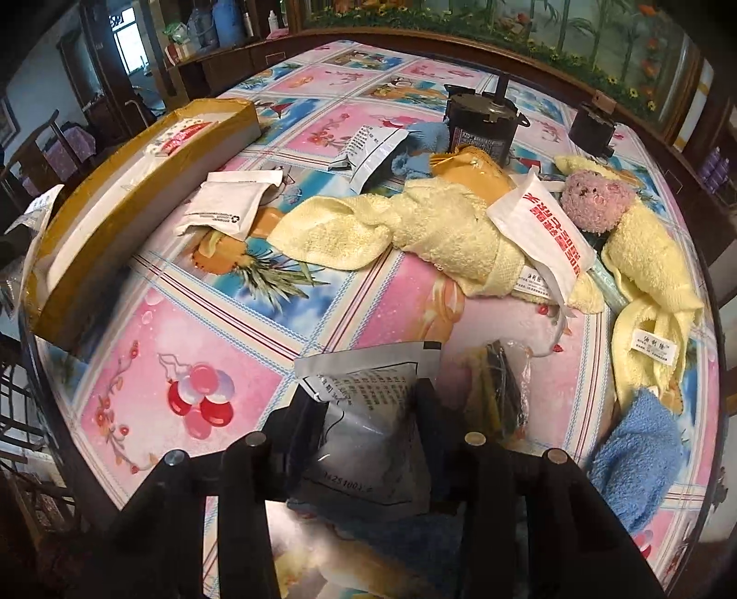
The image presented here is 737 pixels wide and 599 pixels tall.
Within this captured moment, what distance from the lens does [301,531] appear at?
9.8 centimetres

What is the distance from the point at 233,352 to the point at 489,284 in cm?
13.8

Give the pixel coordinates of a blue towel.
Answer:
(636, 460)

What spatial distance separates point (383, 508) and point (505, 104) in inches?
10.65

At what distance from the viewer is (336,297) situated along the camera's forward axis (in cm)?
15.3

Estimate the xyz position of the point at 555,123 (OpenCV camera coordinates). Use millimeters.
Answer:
(277, -275, 274)

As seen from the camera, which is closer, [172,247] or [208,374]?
[208,374]

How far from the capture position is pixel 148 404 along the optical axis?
12.4 cm

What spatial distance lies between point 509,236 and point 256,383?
0.146 metres

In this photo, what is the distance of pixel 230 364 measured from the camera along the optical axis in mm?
136

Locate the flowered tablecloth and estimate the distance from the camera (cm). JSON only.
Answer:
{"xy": [197, 350], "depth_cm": 14.0}

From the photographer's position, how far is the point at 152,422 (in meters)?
0.120

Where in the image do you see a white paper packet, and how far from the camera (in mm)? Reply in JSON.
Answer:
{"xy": [225, 207], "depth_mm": 175}

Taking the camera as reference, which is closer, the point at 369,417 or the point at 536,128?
the point at 369,417

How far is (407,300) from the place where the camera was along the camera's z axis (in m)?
0.151

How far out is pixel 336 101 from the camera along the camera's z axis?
274mm

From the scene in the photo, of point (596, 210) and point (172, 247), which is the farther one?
point (172, 247)

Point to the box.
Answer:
(115, 193)

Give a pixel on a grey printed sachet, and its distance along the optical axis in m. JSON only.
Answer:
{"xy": [369, 428], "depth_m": 0.097}

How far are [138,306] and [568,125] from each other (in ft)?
1.858

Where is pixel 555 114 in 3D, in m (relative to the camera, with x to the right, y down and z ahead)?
(0.308, -0.321, 0.295)

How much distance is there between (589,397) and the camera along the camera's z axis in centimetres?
12.0

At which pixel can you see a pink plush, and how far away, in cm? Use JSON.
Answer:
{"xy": [594, 198], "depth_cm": 12.5}
